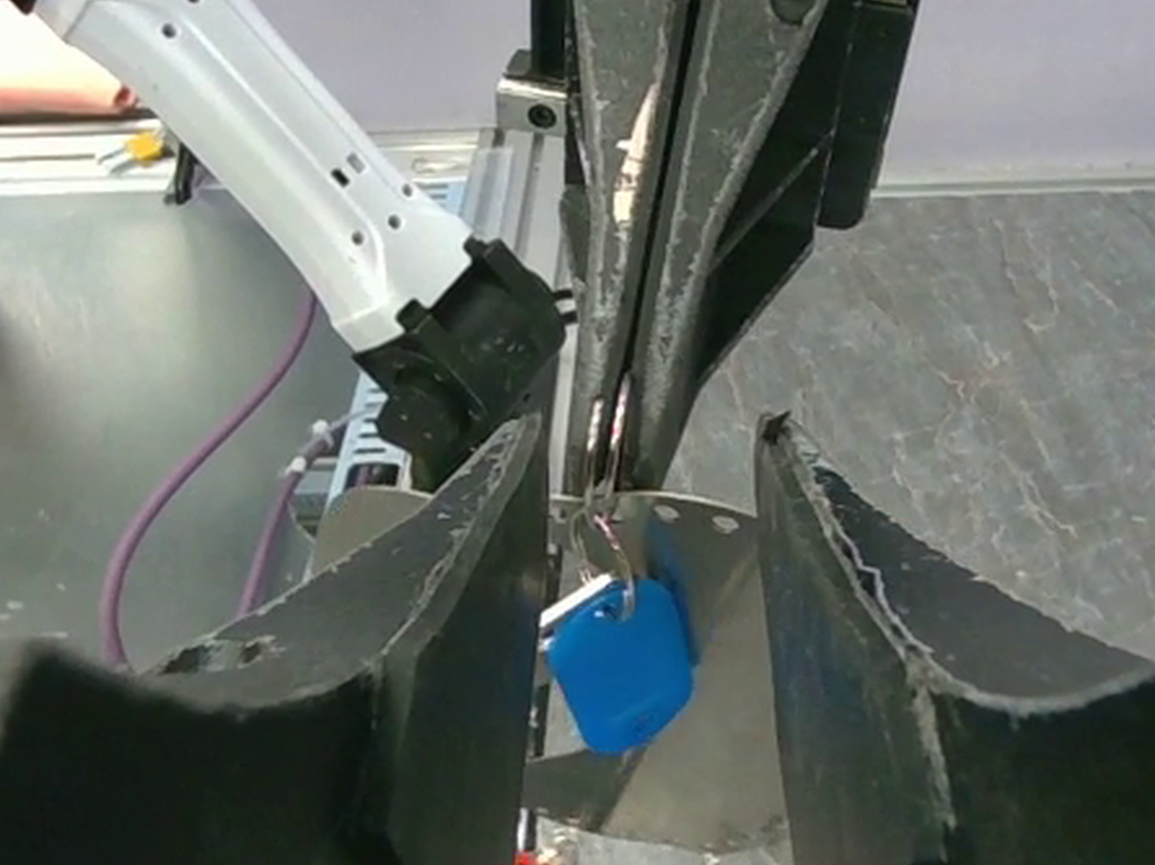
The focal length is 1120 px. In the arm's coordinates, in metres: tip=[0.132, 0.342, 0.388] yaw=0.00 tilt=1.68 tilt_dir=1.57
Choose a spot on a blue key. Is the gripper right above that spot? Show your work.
Blue key: pixel (617, 659)
Going straight down, the gripper lands at: (661, 581)
Error right in the image ≈ -0.007 m
Error up in the image ≈ -0.010 m
Image right, in the arm's axes = (cos(yaw), sin(yaw)) = (cos(0.00), sin(0.00)) = (1.000, 0.000)
Image up, in the arm's axes = (-sin(yaw), cos(yaw)) = (0.000, 1.000)
Move = error right × image right + error up × image up = -0.007 × (1.000, 0.000) + (-0.010) × (0.000, 1.000) = (-0.007, -0.010) m
Goal = tip + move = (0.132, 0.342) + (-0.007, -0.010) = (0.125, 0.332) m
Distance to move = √((-0.007)² + (-0.010)²) = 0.012 m
Lined up (within 0.02 m)? 0.012 < 0.02, so yes
